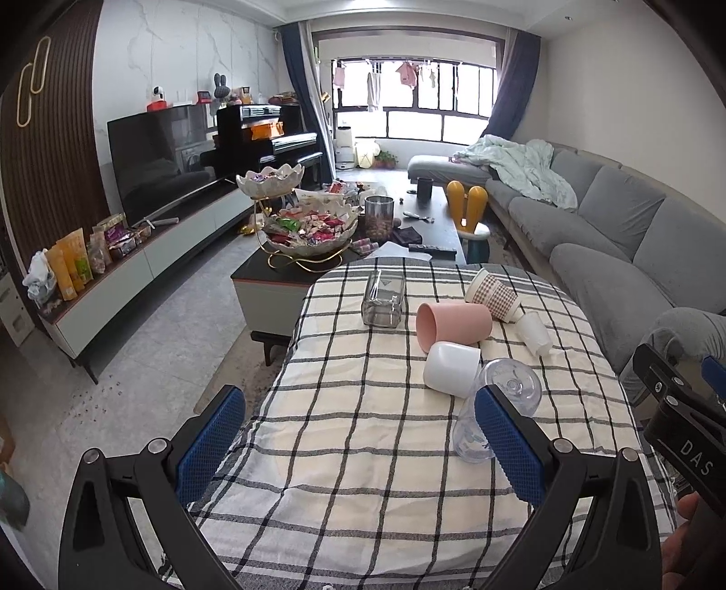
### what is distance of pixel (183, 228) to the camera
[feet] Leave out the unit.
4.6

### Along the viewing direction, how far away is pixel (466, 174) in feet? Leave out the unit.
7.0

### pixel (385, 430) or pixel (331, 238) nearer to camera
pixel (385, 430)

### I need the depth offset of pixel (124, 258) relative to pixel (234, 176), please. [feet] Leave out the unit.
-3.5

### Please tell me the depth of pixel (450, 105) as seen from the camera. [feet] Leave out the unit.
11.4

